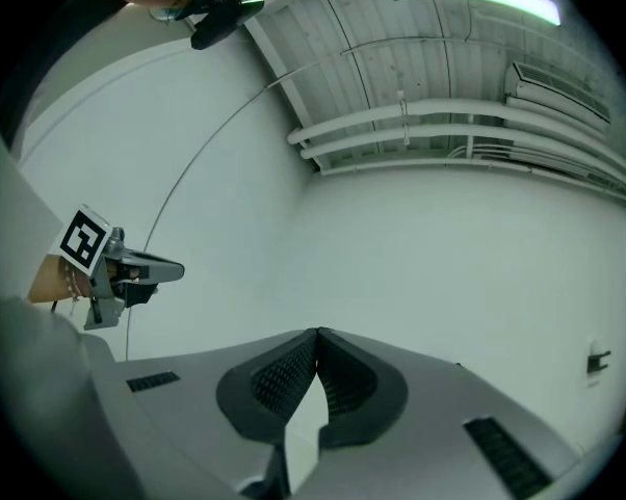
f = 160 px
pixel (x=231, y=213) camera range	36 in
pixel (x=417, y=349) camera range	22 in
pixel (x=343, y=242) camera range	43 in
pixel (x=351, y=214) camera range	47 in
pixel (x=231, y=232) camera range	36 in
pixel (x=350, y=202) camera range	51 in
